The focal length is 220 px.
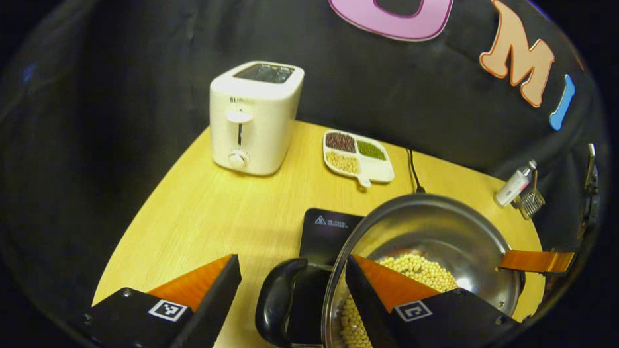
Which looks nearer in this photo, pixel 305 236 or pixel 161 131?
pixel 305 236

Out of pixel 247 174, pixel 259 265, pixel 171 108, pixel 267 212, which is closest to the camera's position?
pixel 259 265

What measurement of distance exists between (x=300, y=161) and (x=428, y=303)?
13.99 inches

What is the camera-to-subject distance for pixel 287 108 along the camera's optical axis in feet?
0.922

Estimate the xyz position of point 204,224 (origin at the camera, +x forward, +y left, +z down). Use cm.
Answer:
(24.4, 13.5, 7.6)

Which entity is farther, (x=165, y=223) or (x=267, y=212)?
(x=267, y=212)

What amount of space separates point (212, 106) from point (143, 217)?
20.2cm

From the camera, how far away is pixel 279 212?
296 millimetres

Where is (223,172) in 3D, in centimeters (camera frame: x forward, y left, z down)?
(32.9, 14.2, -0.3)

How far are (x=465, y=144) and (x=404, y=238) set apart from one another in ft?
1.568

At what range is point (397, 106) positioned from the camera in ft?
1.539

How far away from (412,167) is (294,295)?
42.5 centimetres

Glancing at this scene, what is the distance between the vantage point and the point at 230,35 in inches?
15.03

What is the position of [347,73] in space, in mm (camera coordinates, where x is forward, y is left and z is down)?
(435, -91, -262)

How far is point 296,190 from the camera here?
13.36 inches

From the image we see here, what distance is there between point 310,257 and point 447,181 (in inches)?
18.32

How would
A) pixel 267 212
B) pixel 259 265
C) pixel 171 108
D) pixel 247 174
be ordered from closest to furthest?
1. pixel 259 265
2. pixel 267 212
3. pixel 247 174
4. pixel 171 108

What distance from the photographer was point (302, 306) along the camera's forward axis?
16.2 cm

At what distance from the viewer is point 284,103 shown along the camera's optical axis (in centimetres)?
26.7

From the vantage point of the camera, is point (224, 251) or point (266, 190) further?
point (266, 190)

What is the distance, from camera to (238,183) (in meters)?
0.318

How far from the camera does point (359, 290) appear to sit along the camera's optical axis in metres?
0.109

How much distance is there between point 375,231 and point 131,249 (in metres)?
0.283
